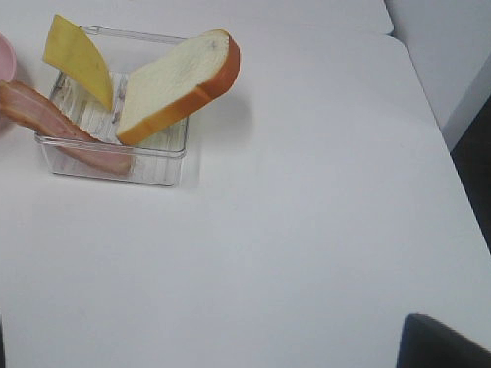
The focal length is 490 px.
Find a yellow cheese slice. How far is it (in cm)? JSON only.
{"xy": [71, 51], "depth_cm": 49.1}
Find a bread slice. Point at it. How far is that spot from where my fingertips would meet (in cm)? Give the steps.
Where the fingertips would meet: at (205, 345), depth ≈ 12.0 cm
Bread slice: at (178, 83), depth ≈ 45.1 cm
Ahead = object depth - fingertip depth = 45.1 - 12.0 = 33.1 cm
Right of the fingertips ≈ -2.5 cm
Down from the fingertips ≈ -15.4 cm
Total distance = √(ahead² + right² + down²) = √(33.1² + (-2.5)² + (-15.4)²) = 36.6 cm
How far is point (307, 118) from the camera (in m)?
0.539
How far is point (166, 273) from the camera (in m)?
0.400
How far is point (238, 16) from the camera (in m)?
0.662
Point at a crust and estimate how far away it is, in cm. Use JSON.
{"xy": [208, 90], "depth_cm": 42.9}
